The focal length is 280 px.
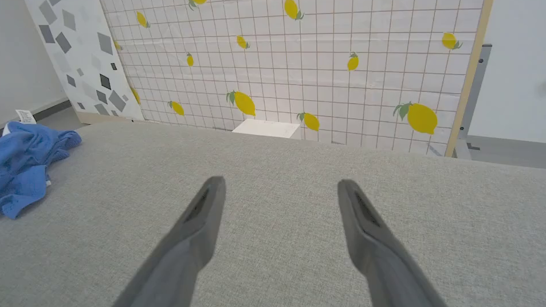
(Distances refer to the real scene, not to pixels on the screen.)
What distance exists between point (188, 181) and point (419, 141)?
728 millimetres

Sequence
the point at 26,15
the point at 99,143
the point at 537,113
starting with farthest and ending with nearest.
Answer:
the point at 26,15 → the point at 537,113 → the point at 99,143

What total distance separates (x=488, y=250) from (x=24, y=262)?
437 millimetres

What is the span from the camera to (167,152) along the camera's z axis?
0.441 metres

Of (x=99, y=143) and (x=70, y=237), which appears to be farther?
(x=99, y=143)

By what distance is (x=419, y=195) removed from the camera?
0.993 feet

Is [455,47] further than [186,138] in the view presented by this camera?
Yes

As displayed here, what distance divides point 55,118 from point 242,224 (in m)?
1.997

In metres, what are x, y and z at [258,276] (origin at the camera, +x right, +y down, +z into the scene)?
(-0.012, 0.103, 0.234)

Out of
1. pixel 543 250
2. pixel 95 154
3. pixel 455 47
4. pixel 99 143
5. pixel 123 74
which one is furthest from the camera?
pixel 123 74

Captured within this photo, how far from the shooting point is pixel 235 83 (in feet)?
3.314

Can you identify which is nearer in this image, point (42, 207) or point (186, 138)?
point (42, 207)

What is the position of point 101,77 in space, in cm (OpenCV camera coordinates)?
(-78.2, -35.1, 129.1)

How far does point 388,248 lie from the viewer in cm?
7.7

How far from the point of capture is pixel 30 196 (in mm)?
350

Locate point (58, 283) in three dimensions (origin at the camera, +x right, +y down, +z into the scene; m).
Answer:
(-0.196, 0.119, 0.251)

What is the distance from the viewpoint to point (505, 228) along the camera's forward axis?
0.834 feet

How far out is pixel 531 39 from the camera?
752mm

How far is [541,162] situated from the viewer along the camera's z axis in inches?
34.80

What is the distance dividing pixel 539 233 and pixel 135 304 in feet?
1.081

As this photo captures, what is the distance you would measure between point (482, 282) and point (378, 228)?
7.74 inches

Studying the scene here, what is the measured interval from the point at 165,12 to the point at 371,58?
0.707 meters

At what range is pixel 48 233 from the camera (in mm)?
307
